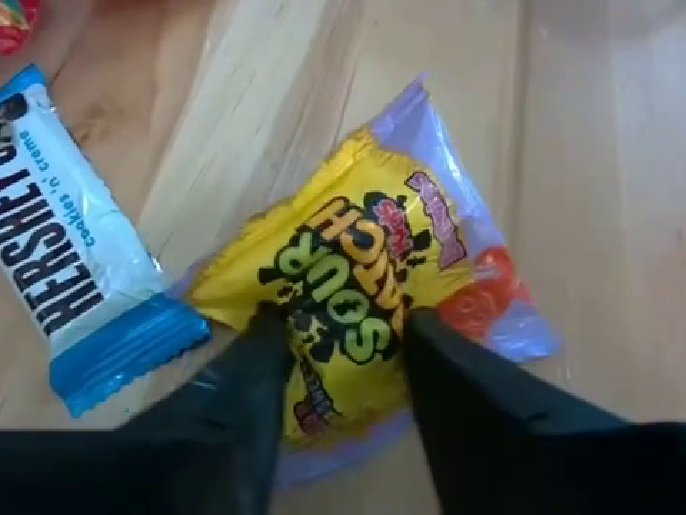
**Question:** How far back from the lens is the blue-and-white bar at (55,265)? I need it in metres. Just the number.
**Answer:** 0.096

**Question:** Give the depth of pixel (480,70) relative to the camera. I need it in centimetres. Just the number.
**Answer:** 15.2

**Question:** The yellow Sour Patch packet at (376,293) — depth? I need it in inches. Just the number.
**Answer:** 3.8

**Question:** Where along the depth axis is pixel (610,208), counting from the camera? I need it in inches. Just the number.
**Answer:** 5.5

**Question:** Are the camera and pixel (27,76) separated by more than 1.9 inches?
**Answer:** yes

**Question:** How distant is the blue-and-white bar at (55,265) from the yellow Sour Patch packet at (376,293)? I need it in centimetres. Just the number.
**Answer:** 6.9

